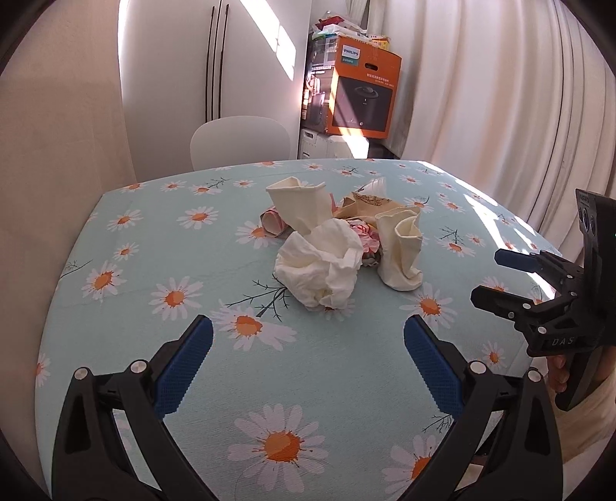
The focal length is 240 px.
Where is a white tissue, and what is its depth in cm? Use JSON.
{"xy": [317, 265], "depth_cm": 18.4}
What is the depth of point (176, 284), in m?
0.203
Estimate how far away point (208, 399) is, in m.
0.126
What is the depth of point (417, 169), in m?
0.636
